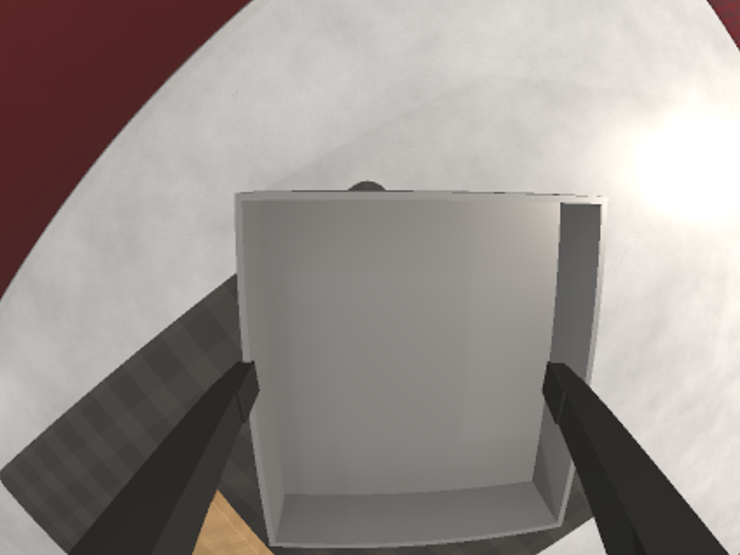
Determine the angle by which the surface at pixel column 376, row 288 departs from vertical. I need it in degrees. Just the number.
90
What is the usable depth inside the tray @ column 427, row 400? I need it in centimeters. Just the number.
4.4
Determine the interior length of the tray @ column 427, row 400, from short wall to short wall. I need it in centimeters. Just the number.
17.4
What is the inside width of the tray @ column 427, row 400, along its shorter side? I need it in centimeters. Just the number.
15.3
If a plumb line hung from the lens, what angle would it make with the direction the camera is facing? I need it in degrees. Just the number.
12
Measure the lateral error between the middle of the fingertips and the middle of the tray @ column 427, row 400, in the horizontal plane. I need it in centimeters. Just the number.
3.3
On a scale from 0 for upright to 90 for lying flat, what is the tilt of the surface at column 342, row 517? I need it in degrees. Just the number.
0
